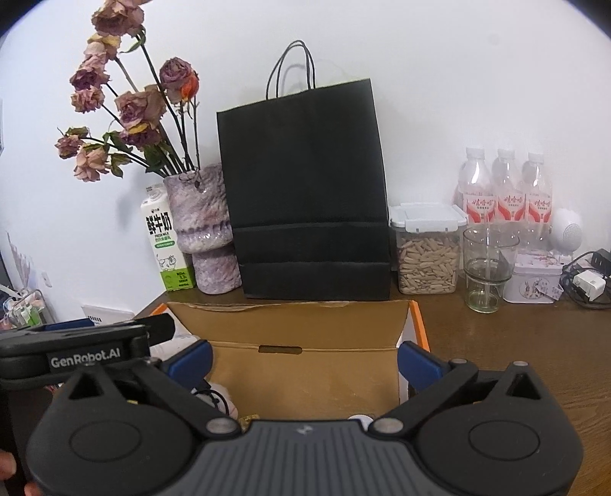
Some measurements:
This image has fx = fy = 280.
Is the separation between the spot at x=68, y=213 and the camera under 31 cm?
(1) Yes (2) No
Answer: 2
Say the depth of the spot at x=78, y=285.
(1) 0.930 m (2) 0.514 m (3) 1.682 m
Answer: 1
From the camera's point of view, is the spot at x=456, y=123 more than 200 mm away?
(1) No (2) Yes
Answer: 2
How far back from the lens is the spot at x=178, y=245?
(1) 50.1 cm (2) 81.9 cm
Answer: 1
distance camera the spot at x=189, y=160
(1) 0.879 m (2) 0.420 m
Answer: 2
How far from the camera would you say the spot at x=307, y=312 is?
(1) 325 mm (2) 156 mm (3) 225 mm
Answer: 1
